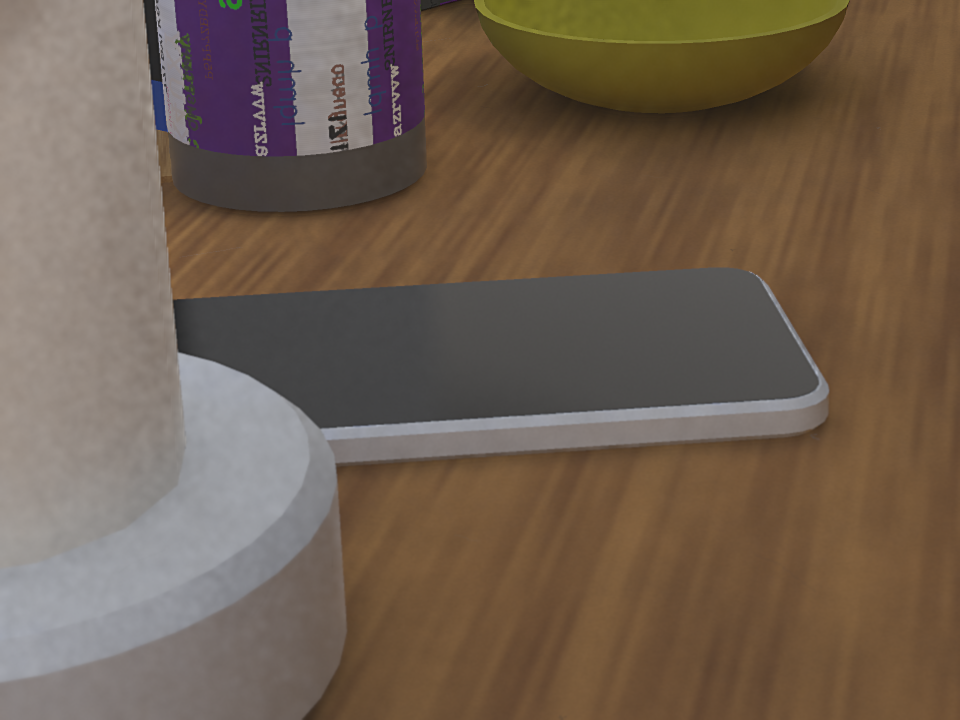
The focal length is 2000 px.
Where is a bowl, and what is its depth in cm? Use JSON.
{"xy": [660, 63], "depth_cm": 55.7}
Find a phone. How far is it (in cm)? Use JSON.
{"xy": [522, 362], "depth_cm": 40.9}
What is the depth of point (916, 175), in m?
0.535
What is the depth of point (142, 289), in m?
0.287
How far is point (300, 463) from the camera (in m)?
0.309
